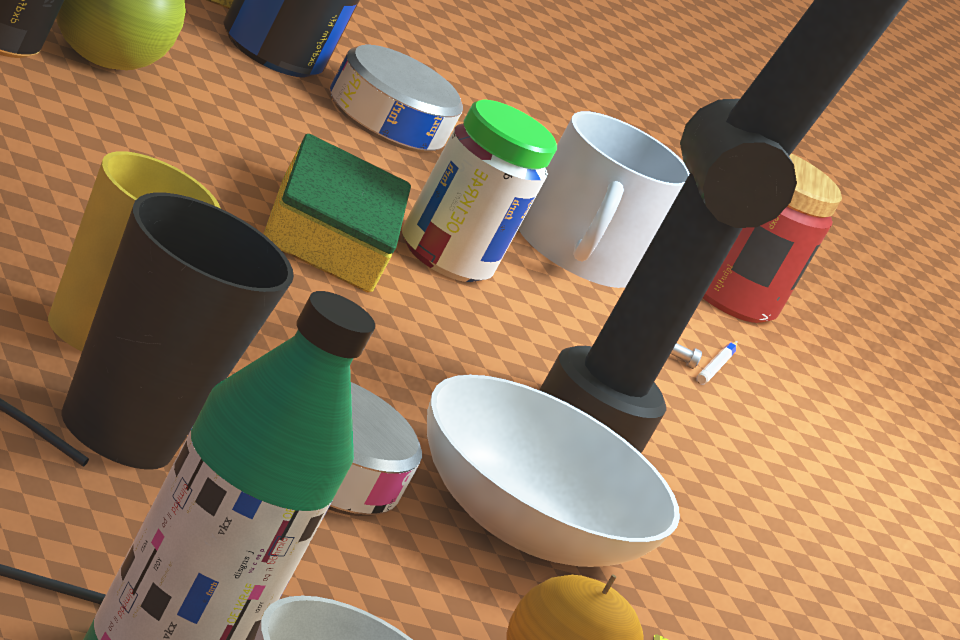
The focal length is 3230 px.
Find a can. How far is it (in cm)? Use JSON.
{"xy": [396, 98], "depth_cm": 208.8}
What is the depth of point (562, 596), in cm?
152.4
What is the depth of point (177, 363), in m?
1.523
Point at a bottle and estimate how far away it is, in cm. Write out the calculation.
Location: (244, 489)
Opposite edges: (180, 450), (319, 523)
Size in the image = √((319 - 180)² + (523 - 450)²) = 157 px
True size ≈ 6.5 cm
Depth = focal length · true size / size in the image = 3230 · 6.5 / 157 = 133.7 cm
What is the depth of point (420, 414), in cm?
176.4
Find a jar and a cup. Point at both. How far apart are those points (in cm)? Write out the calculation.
Jar: pixel (479, 191), depth ≈ 192.5 cm
Cup: pixel (170, 326), depth ≈ 151.3 cm
Gap in the image plane ≈ 16.5 cm
Depth gap = 192.5 - 151.3 = 41.2 cm
Distance = √(gap in the image plane² + depth gap²) = √(16.5² + 41.2²) = 44.4 cm
